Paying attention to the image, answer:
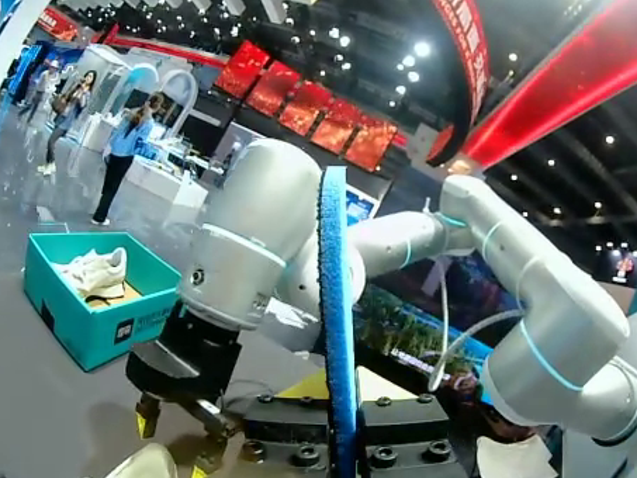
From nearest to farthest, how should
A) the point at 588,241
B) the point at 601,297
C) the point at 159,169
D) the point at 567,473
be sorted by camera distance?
the point at 601,297 → the point at 567,473 → the point at 159,169 → the point at 588,241

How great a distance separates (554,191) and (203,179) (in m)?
8.009

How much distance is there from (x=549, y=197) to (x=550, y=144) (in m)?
1.900

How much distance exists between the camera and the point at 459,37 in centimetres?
311.3

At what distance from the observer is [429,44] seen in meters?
3.936

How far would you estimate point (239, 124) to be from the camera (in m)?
6.522

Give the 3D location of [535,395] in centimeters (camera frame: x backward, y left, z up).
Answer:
(-22.0, -22.5, -16.5)

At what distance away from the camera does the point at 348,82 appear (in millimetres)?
6487

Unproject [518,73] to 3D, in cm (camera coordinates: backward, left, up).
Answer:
(-359.8, -319.3, 289.6)

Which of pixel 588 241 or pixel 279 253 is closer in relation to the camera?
pixel 279 253

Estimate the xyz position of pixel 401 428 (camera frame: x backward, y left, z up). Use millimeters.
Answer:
(-68, -22, -53)

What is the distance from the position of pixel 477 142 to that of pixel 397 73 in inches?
86.39

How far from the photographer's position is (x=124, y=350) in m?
0.512

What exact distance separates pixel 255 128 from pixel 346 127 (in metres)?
2.131

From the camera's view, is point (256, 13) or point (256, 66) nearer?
point (256, 13)

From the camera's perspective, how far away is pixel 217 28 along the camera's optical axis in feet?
19.328

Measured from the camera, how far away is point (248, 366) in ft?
2.521

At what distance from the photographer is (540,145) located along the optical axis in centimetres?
462.7

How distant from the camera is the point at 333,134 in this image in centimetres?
662.5

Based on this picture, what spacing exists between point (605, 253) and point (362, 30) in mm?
7837

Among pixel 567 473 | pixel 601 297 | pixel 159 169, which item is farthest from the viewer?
pixel 159 169

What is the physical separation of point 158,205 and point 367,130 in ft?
15.670

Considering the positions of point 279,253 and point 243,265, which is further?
point 279,253
